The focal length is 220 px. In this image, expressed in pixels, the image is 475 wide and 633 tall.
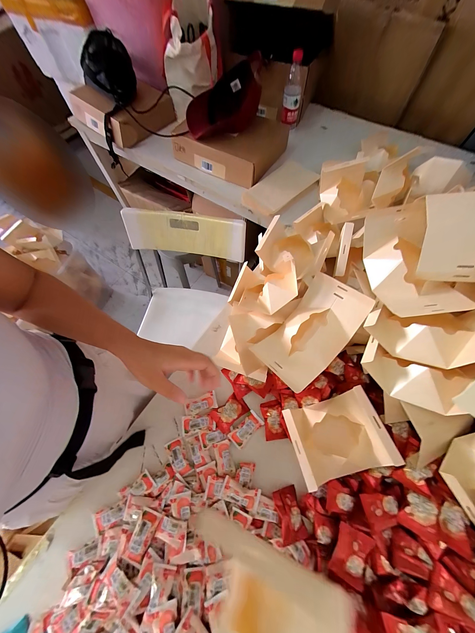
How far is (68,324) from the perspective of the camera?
1.048ft

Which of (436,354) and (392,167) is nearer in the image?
(436,354)

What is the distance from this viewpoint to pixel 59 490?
344mm

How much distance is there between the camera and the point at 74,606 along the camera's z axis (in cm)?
37.1

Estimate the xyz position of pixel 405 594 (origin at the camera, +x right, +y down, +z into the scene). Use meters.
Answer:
(0.247, 0.408, 0.326)

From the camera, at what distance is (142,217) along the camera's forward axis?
71.7cm

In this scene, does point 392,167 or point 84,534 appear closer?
point 84,534

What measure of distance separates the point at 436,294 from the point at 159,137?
0.95 metres

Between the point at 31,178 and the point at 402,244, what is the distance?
7.424ft

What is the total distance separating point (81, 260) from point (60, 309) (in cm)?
113.0

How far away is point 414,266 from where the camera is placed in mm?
398

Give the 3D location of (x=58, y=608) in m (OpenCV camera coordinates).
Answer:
(-0.299, 0.488, 0.371)

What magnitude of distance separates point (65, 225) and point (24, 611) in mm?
2134

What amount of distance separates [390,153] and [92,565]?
137.3 cm

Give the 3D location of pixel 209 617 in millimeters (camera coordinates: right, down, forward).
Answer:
(-44, 465, 343)

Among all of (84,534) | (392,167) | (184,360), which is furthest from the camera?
(392,167)

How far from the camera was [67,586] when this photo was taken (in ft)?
1.23

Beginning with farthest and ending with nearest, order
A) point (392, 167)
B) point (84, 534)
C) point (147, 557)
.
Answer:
point (392, 167)
point (84, 534)
point (147, 557)

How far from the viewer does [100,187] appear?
1.66 m

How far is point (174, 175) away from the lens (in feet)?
2.79

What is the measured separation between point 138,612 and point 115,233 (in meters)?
2.06

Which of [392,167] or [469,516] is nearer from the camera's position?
[469,516]

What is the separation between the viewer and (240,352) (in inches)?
17.76
